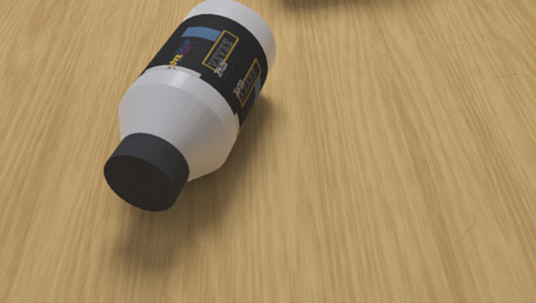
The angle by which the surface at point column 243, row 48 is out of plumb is 45 deg.
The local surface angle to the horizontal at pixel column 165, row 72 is 8 deg.
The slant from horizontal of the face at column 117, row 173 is 90 deg.
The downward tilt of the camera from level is 43 deg.
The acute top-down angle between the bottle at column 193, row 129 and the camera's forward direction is 17 deg.
